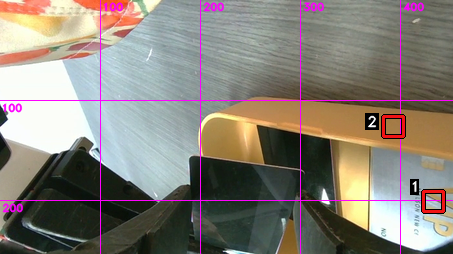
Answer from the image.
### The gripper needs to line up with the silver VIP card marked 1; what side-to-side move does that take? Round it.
9 centimeters to the right

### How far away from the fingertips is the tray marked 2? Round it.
8 centimeters

